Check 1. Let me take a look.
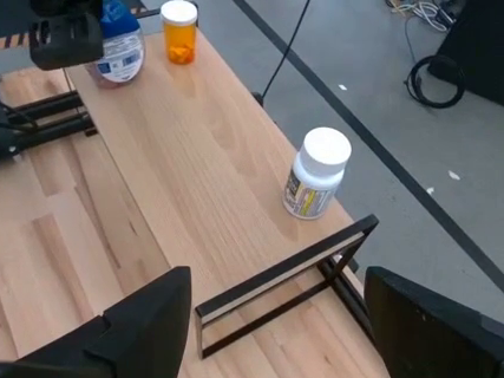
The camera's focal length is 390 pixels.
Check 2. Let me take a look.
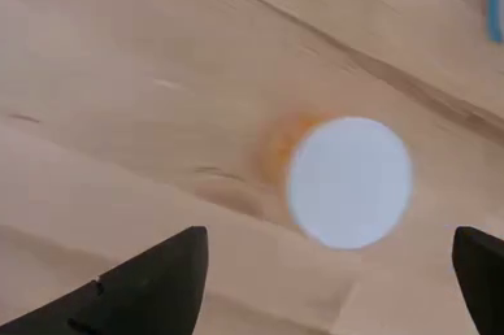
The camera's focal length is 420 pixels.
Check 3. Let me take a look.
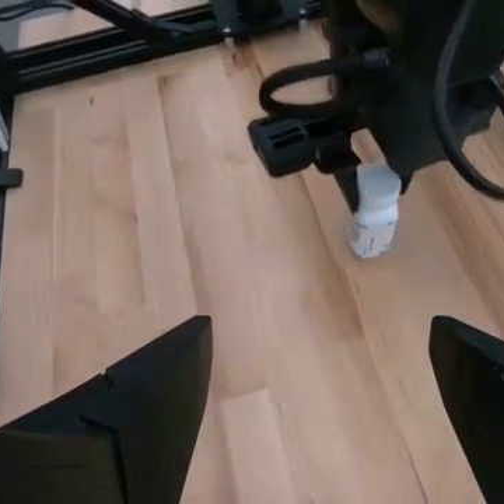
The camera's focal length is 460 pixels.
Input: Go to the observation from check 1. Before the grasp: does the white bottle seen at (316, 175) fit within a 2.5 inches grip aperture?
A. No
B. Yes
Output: B
